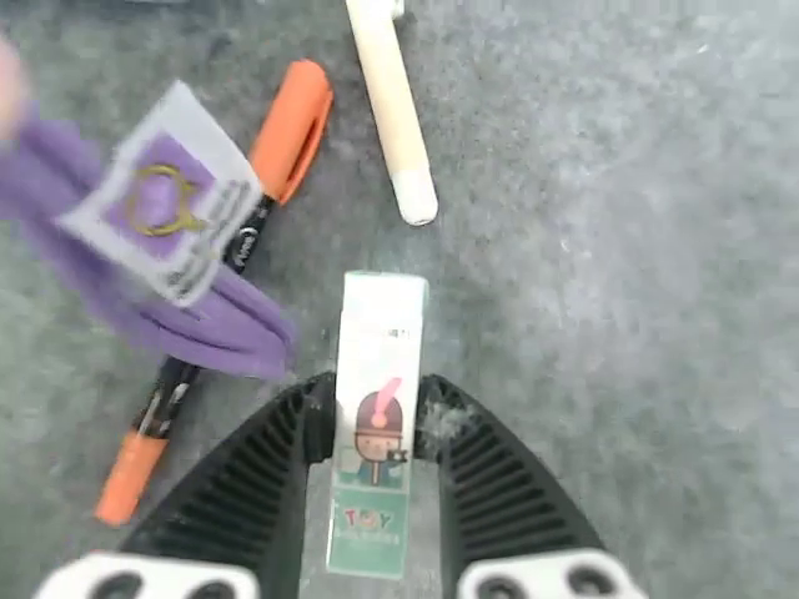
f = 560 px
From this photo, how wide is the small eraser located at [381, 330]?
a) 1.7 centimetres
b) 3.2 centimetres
a
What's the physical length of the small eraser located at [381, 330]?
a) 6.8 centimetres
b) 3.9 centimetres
a
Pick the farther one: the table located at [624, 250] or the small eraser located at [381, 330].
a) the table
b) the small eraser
a
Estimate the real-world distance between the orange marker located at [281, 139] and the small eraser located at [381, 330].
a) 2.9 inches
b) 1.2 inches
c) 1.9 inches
a
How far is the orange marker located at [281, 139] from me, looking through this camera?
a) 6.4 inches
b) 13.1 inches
a
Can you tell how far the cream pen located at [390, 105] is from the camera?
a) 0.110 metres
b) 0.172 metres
b
